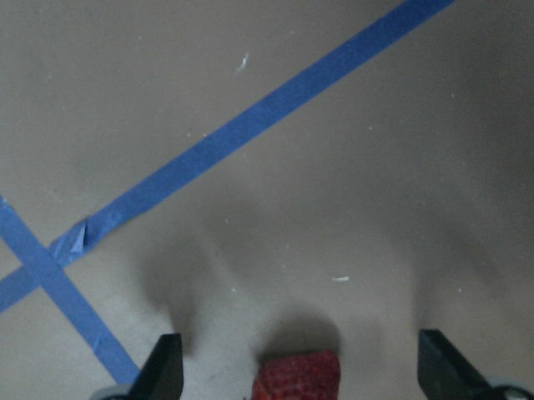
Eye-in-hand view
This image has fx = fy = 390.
The off-center distance of the strawberry from the gripper centerline is 2 millimetres right.
